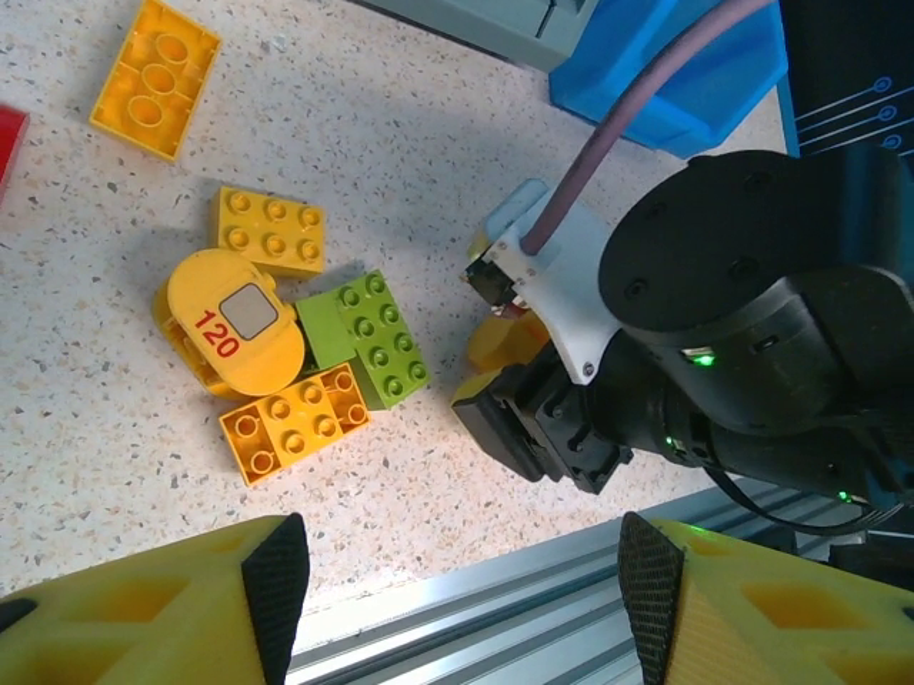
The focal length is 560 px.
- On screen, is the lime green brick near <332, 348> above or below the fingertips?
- above
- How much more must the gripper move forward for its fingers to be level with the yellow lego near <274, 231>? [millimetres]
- ~174 mm
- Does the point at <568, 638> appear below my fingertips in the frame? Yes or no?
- yes
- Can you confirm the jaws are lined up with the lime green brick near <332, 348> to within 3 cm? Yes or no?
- no
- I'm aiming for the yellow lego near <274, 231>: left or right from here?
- left
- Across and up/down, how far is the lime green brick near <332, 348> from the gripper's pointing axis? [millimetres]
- left: 59 mm, down: 41 mm
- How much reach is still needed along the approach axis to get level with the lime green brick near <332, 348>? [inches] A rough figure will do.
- ~6 in
